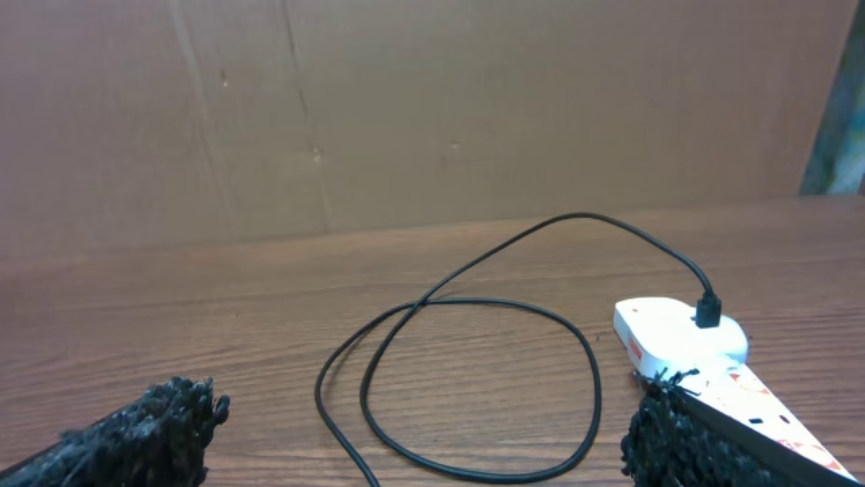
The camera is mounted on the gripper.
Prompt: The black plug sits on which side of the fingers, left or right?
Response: Right.

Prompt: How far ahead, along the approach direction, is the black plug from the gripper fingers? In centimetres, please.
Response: ~17.4 centimetres.

